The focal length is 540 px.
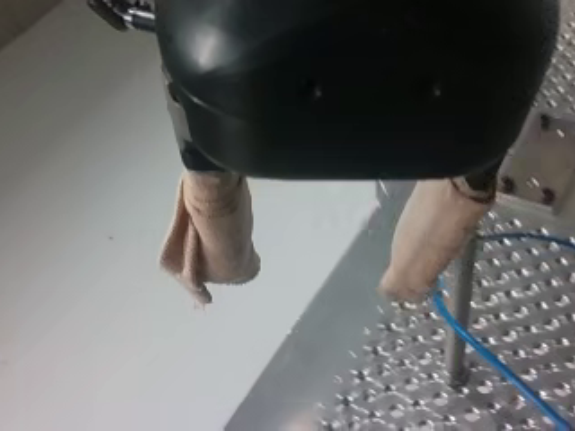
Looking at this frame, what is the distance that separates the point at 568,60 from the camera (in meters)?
0.515

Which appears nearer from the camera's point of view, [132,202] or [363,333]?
[363,333]

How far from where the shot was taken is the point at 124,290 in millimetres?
1302

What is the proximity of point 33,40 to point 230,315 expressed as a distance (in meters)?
1.634

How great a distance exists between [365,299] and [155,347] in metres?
0.882

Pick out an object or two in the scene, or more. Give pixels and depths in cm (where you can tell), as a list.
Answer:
- cable (486, 347)
- thin metal post (464, 306): 27.8 cm

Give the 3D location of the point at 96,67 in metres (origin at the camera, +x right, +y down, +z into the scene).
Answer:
(-0.685, -0.530, 1.991)

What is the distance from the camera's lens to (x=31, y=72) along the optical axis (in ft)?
6.740

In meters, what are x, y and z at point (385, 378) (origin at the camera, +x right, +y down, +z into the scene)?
(0.064, 0.106, 0.354)

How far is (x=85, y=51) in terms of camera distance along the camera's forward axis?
2.079 m

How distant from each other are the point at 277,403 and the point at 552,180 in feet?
0.883

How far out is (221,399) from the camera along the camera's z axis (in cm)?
105.7

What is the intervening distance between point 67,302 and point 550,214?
118.2cm

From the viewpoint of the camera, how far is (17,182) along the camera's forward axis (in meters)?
1.662

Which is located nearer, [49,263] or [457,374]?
[457,374]

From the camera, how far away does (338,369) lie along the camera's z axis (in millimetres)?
364

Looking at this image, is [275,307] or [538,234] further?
[275,307]

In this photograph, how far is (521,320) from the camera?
361 mm
